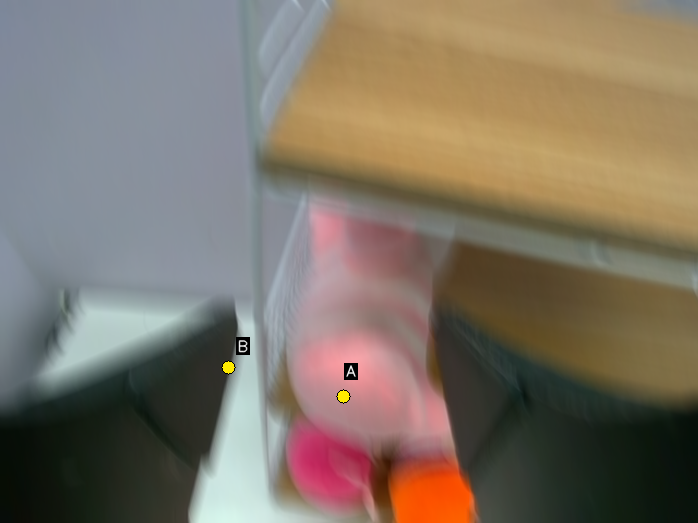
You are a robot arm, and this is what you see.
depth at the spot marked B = 14 cm
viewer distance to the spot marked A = 17 cm
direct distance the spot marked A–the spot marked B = 5 cm
